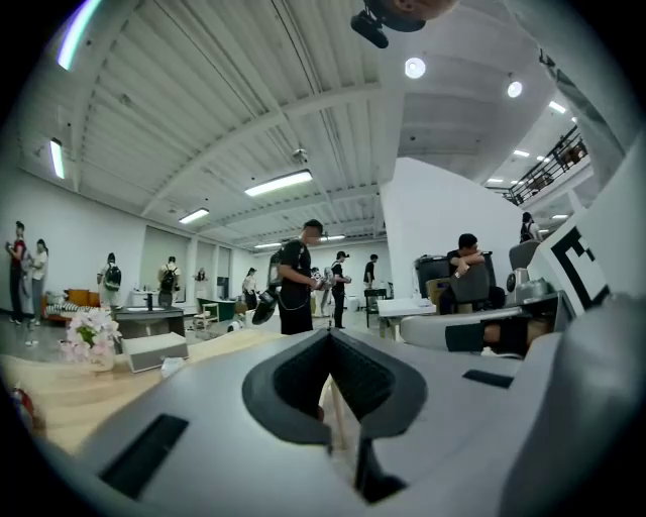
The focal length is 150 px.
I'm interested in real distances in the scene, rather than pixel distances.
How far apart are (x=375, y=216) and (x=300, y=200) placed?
78.47 inches

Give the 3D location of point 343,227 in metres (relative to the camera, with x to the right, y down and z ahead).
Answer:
(0.522, -0.838, 4.601)

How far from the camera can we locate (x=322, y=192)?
9.443 ft

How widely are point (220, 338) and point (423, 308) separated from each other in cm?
142.8

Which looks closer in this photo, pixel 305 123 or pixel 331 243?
pixel 305 123

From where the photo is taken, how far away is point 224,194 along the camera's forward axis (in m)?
2.70

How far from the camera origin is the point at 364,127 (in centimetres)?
156.7

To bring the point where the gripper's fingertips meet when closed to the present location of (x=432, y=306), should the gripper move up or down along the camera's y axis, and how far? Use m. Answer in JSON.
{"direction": "down", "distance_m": 0.363}

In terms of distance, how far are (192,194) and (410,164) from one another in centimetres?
492.5

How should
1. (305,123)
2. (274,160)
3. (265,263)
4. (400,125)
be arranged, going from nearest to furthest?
(400,125), (305,123), (274,160), (265,263)

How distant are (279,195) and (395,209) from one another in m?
2.29

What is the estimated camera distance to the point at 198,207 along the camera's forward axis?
9.764 ft

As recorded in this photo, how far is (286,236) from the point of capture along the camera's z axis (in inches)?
193.26

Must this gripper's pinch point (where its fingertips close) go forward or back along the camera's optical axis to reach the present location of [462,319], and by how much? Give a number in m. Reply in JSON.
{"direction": "back", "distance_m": 0.022}

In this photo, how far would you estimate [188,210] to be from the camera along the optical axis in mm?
3004

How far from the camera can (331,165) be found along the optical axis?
227.2cm

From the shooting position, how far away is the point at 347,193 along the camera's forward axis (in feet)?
9.61

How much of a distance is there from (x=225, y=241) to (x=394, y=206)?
5103 millimetres

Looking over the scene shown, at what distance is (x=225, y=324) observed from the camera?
10.561ft

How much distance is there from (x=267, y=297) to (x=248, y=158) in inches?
80.18

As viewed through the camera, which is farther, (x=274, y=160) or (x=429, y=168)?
(x=429, y=168)

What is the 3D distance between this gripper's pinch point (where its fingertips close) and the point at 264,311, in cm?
143.8

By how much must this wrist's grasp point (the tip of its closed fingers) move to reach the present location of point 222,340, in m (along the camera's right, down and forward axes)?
(-0.572, 0.413, 0.560)

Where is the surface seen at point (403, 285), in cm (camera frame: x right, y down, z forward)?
(110.1, 43.5, 204.0)

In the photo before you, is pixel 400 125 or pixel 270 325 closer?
pixel 400 125

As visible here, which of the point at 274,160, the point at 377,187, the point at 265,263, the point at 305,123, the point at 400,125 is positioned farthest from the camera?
the point at 265,263

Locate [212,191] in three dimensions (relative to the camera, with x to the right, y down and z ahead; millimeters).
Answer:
(-2294, -1284, 2522)
